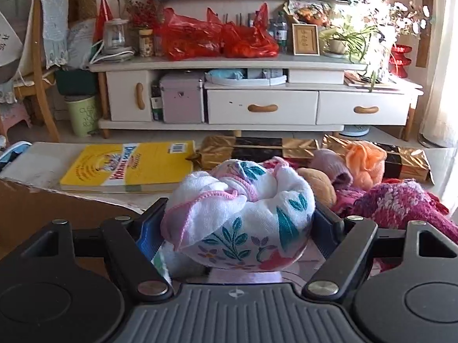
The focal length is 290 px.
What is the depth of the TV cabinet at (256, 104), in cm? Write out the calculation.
Real span ≈ 36.3 cm
Endpoints: (256, 59), (256, 130)
Span in pixels = 130 - 59 = 71 px
Depth = focal length × real span / span in pixels = 290 × 36.3 / 71 = 148.3 cm
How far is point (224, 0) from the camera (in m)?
1.521
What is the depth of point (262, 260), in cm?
10.8
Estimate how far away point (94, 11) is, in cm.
156.8
